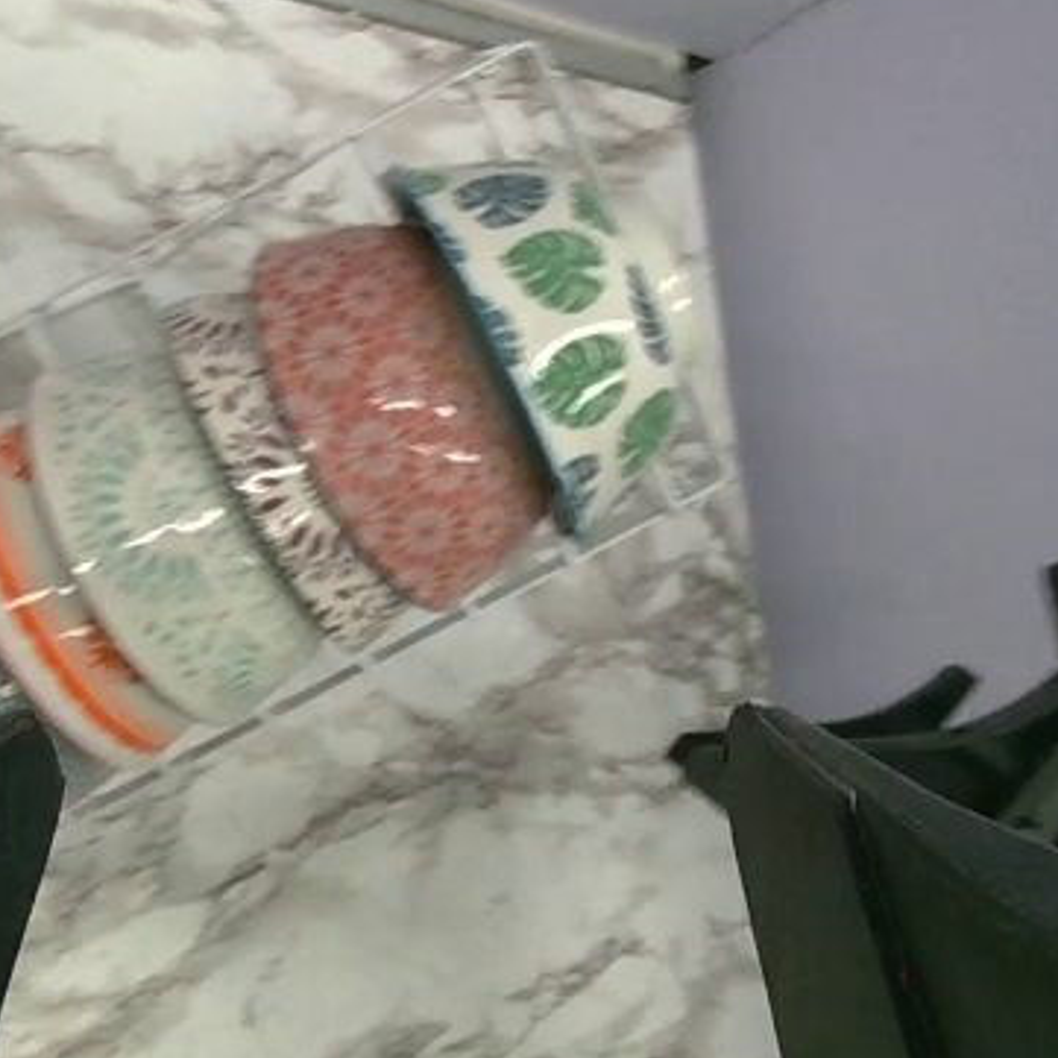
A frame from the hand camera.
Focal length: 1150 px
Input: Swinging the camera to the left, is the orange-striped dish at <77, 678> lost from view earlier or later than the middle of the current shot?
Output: later
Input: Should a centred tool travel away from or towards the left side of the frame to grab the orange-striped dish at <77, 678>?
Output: towards
